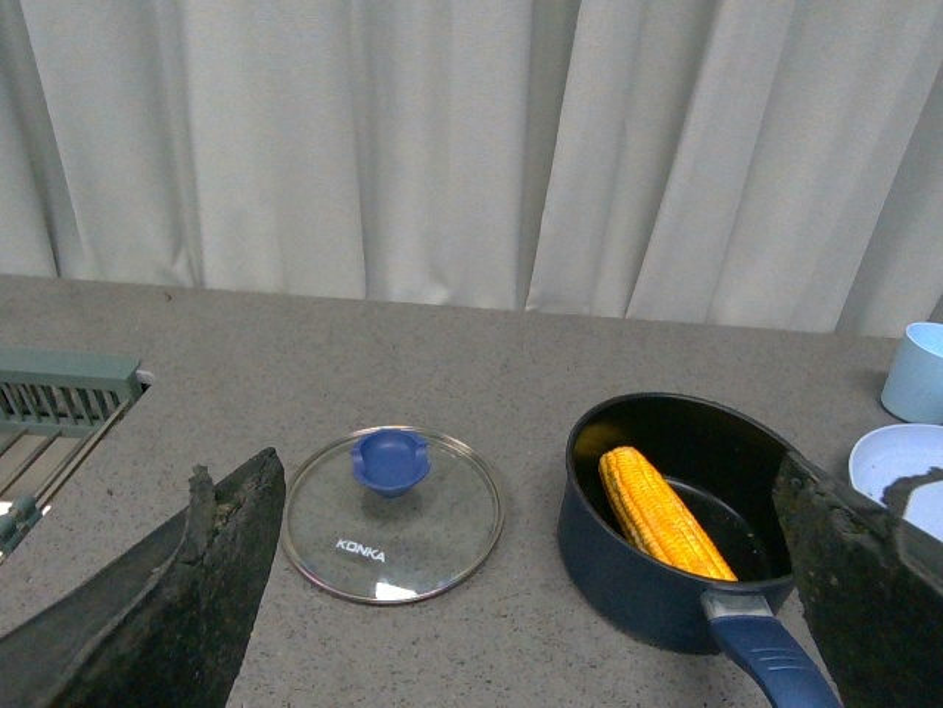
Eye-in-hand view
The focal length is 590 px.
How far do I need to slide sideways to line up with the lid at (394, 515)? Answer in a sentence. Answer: It's 6.7 centimeters to the left.
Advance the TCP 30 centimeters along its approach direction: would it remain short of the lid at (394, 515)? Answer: no
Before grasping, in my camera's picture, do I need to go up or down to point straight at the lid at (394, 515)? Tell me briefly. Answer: Down, as the camera sees it.
